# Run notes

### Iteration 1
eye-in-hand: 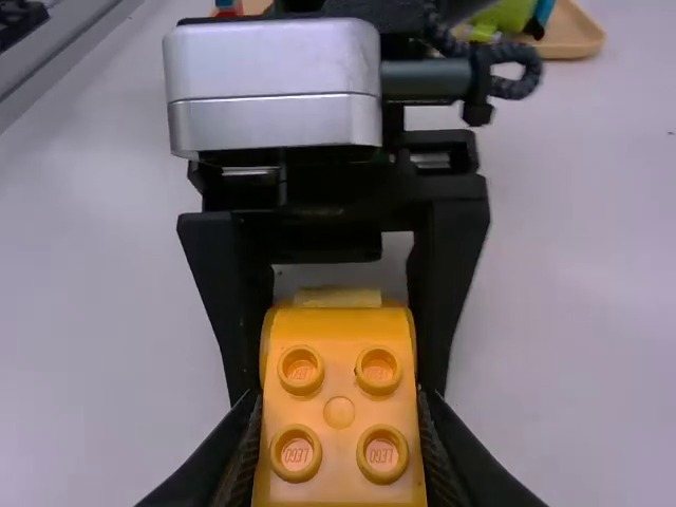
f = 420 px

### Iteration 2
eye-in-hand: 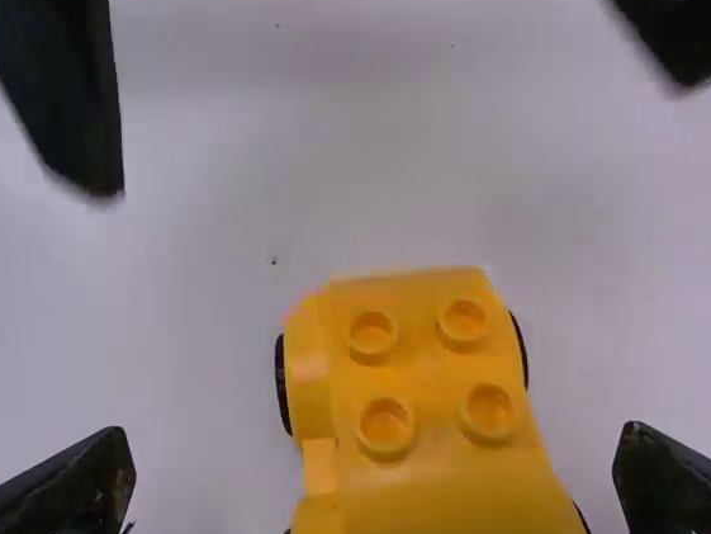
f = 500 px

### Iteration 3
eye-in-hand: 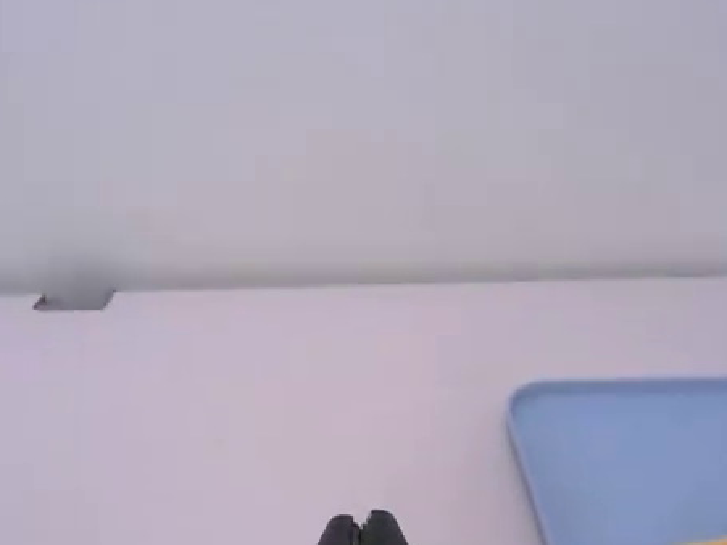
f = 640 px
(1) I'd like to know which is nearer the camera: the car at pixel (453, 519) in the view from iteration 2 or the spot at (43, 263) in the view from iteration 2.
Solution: car at pixel (453, 519) in the view from iteration 2
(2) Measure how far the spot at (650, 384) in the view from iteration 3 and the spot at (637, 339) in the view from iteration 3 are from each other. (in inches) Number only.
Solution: 2.9
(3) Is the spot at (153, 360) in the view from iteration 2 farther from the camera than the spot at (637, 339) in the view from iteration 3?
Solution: no
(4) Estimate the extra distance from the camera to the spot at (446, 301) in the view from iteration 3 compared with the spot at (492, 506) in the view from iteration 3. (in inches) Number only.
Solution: 8.1
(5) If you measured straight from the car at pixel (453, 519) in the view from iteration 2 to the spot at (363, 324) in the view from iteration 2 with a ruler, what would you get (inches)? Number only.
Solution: 1.4
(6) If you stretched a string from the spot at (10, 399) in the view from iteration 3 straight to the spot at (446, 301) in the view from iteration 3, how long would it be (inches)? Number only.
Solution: 13.6
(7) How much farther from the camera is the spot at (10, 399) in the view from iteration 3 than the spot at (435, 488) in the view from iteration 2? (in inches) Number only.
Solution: 14.2
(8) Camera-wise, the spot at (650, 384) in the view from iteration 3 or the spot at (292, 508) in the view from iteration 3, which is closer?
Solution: spot at (292, 508) in the view from iteration 3
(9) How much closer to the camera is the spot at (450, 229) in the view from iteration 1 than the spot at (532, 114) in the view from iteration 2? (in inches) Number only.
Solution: 3.5
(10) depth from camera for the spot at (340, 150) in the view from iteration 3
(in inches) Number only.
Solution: 21.8
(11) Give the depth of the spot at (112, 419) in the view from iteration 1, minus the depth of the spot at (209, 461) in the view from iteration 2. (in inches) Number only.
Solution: 1.1
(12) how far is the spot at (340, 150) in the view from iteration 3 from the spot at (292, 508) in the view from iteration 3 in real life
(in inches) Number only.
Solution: 12.4
